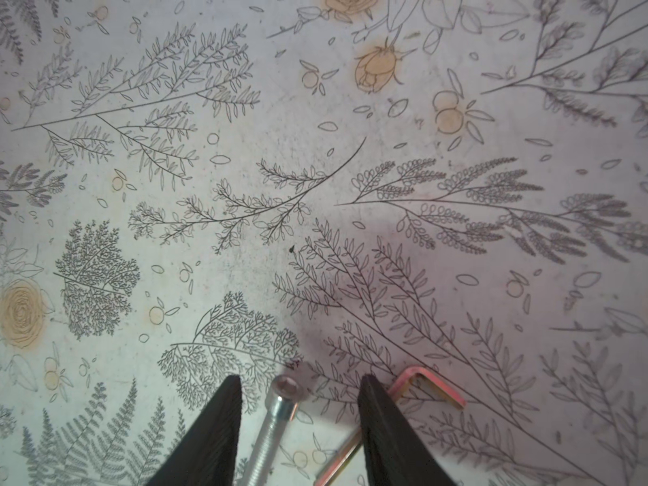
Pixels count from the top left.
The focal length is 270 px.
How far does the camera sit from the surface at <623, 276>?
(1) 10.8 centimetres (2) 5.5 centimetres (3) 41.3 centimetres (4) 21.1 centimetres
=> 1
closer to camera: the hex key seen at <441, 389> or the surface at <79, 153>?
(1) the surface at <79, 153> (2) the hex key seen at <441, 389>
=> 2
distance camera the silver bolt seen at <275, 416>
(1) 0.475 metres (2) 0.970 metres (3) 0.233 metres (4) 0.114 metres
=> 4
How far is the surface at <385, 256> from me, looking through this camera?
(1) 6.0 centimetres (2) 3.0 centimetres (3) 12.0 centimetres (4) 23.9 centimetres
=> 3
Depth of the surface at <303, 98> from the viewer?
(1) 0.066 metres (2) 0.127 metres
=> 2
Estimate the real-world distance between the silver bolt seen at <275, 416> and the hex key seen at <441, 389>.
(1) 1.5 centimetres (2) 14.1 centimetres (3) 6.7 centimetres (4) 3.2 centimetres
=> 3
